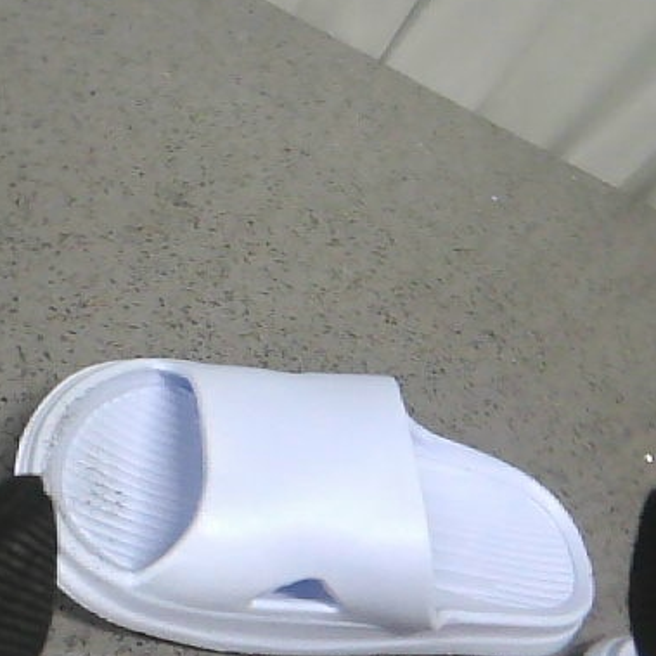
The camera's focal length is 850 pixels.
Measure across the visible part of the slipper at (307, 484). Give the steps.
Real size: about 9.3 cm
Edge pixels: (294, 652), (316, 375)
Apparent size = sqrt((316 - 294)^2 + (652 - 375)^2) = 278 px
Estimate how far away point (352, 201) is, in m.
0.48
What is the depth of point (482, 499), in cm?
35.6
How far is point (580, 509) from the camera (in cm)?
43.4
